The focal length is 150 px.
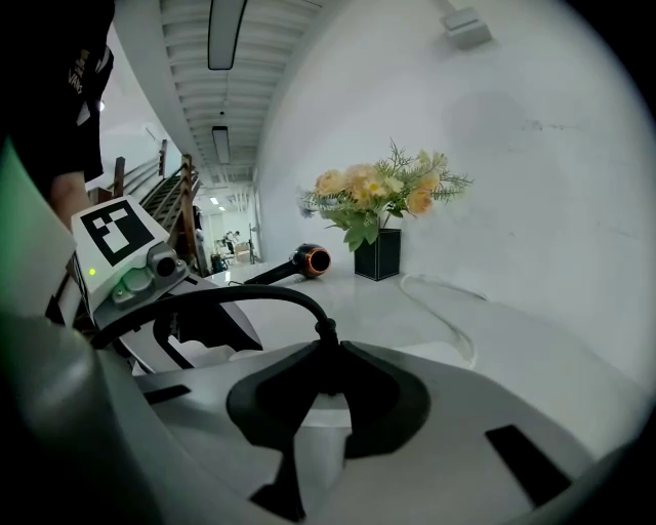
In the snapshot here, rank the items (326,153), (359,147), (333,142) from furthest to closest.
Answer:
(326,153) > (333,142) > (359,147)

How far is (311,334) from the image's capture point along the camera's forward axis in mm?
205

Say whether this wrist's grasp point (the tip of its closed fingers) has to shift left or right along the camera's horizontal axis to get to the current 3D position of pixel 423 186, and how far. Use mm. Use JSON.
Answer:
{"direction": "right", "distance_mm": 135}

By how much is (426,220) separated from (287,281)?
0.377 m

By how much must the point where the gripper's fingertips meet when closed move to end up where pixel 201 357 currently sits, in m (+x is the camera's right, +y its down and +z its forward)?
(-0.162, 0.070, 0.042)

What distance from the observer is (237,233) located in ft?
9.321

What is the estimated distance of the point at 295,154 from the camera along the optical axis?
34.21 inches

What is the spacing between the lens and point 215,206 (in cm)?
265.5

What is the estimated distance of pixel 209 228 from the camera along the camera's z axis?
8.752 ft

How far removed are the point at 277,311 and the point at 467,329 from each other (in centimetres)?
31.2

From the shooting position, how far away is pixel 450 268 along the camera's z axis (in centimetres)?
28.2

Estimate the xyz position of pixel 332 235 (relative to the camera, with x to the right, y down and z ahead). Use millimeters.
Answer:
(10, -121, 655)

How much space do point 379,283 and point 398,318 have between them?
13.7 cm

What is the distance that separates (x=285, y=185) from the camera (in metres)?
1.119

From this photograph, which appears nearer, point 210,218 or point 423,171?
point 423,171

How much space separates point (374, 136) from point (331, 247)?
1.473 ft

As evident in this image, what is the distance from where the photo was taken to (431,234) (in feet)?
1.014

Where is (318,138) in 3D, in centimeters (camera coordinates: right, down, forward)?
(-5.8, -59.6, 62.0)

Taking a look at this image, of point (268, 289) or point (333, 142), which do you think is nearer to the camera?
point (268, 289)

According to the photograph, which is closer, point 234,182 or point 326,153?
point 326,153

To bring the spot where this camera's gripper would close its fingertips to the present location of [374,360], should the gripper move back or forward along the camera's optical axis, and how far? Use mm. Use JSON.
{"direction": "back", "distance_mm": 34}

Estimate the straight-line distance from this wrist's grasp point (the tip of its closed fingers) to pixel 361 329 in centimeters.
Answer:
12.0

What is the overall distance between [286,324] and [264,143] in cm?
235.5

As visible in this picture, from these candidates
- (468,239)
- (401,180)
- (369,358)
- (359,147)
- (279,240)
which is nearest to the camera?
(369,358)

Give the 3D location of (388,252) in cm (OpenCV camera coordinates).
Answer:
(14.4, -2.6, 36.5)

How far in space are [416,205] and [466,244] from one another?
161mm

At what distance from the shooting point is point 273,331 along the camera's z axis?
8.38 inches
